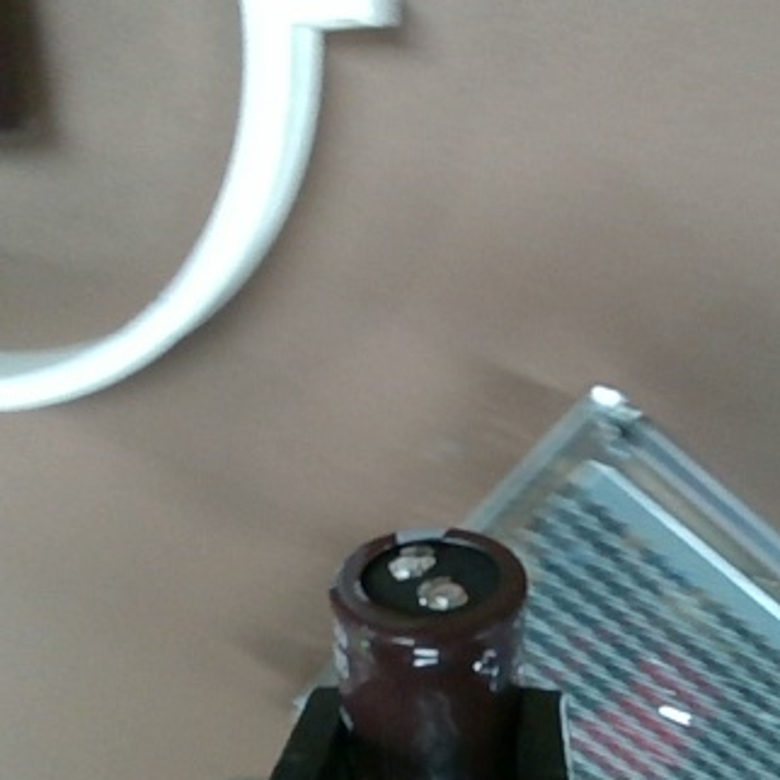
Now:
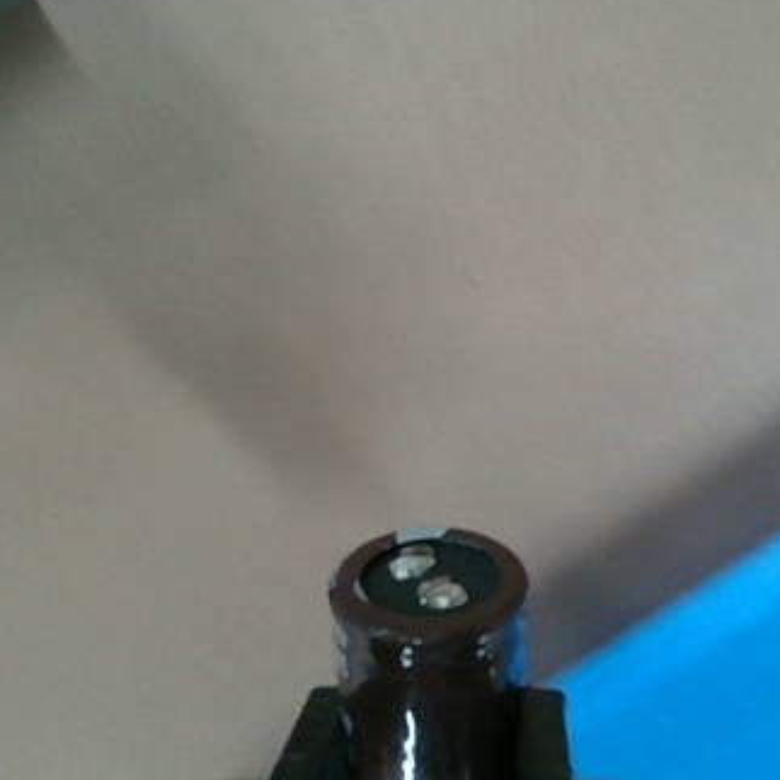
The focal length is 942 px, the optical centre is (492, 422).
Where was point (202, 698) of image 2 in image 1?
out of view
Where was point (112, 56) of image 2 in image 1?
out of view
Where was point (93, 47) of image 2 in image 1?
out of view
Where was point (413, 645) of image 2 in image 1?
moved
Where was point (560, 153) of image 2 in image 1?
out of view
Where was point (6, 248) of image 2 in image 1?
out of view
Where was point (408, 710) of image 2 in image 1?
moved
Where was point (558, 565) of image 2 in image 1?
out of view
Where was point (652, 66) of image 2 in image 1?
out of view
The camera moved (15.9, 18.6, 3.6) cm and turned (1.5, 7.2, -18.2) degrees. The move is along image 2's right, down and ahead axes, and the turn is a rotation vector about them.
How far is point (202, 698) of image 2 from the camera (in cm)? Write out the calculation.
In image 1: out of view, so can't triangulate
Depth ≈ 28.3 cm
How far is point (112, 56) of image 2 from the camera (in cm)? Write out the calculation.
In image 1: out of view, so can't triangulate
Depth ≈ 22.7 cm
